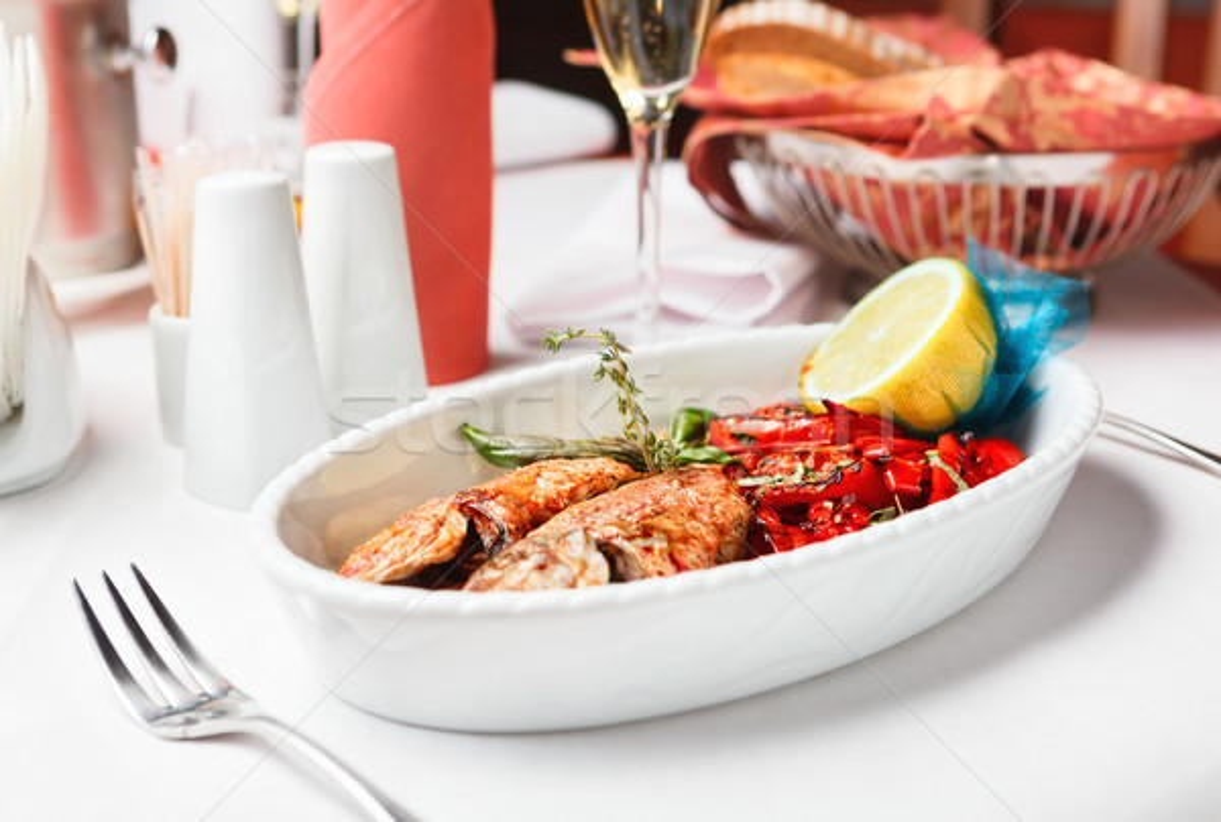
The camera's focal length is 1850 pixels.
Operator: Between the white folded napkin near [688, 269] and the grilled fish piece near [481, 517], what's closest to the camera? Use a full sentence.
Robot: For the white folded napkin near [688, 269] versus the grilled fish piece near [481, 517], closer to the camera is the grilled fish piece.
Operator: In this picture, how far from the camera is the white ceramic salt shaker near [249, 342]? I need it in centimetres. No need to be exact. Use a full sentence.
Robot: The range from the camera to the white ceramic salt shaker near [249, 342] is 60 cm.
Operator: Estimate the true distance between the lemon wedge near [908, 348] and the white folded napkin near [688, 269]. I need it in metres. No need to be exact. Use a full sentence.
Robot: As the crow flies, the lemon wedge near [908, 348] to the white folded napkin near [688, 269] is 0.22 m.
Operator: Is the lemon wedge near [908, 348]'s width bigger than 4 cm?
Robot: yep
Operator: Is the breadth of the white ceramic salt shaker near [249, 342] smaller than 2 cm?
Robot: nope
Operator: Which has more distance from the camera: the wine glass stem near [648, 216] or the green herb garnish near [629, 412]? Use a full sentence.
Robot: Of the green herb garnish near [629, 412] and the wine glass stem near [648, 216], the camera is farther from the wine glass stem.
